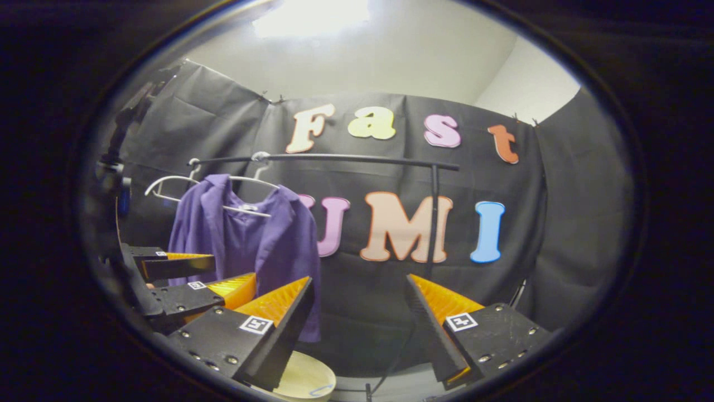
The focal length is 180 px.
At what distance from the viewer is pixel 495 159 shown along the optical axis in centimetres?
68.4

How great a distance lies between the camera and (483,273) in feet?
1.96

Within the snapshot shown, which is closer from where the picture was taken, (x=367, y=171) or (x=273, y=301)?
(x=273, y=301)

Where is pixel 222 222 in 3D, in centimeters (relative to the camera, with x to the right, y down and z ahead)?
(-32.0, 4.5, 32.7)

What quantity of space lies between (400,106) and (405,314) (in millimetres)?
1196

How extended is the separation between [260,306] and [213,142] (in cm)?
101.7

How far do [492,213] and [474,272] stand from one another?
312mm

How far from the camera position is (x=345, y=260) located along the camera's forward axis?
0.71 m

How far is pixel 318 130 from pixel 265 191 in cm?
46.6

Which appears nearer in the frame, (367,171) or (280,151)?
(367,171)

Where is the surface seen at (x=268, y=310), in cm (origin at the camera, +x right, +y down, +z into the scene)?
(-5.5, 7.3, 8.1)

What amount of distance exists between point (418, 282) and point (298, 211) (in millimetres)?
435

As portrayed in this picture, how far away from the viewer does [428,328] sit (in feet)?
0.23

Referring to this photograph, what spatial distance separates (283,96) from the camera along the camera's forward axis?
3.919ft

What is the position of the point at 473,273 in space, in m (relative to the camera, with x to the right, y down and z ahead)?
(0.507, 0.341, 0.608)

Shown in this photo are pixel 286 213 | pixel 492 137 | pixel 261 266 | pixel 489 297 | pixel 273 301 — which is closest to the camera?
pixel 273 301

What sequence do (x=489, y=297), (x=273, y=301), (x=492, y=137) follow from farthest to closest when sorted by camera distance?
(x=492, y=137) → (x=489, y=297) → (x=273, y=301)

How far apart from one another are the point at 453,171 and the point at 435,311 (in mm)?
773

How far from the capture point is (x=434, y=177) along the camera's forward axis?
0.41m

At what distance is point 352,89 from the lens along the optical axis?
4.824ft

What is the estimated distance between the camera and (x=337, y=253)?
724mm

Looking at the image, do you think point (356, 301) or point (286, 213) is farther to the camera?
point (356, 301)

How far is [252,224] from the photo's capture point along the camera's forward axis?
16.40 inches
